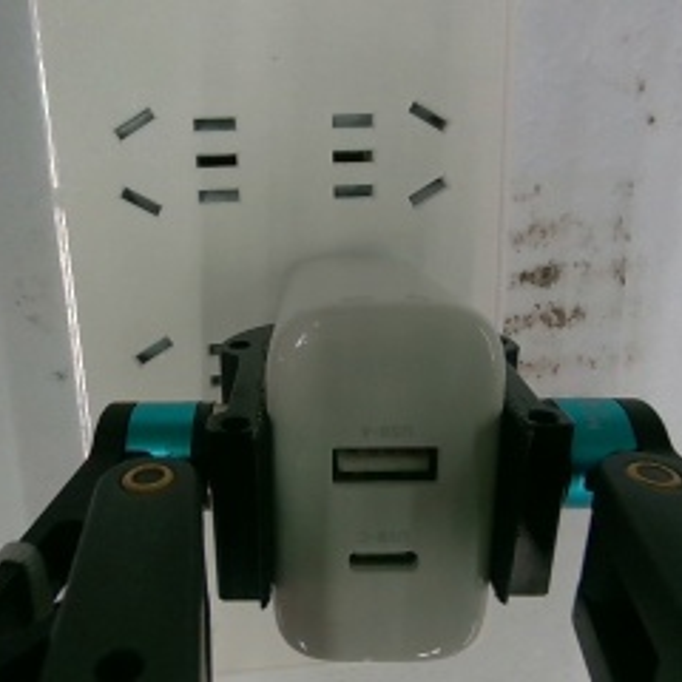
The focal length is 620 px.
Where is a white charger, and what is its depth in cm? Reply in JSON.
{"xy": [385, 373], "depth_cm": 7.7}
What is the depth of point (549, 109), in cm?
14.5
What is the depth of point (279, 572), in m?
0.09
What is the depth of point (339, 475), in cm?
8.2
